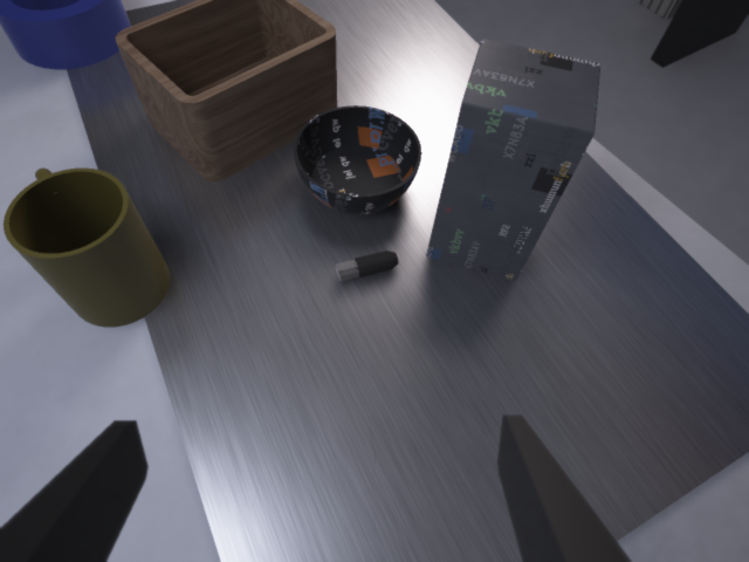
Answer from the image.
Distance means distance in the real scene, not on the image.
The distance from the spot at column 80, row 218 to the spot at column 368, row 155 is 23cm.
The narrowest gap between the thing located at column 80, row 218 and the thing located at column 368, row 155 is 12cm.
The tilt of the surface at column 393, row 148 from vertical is 26°.
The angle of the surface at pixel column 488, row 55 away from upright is 90°.
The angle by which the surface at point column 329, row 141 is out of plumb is 26°.
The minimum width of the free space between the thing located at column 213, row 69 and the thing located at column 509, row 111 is 14cm.
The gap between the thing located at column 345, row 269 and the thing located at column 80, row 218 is 12cm.
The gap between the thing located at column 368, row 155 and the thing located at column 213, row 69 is 2cm.
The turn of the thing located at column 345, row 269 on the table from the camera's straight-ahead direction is 68°.
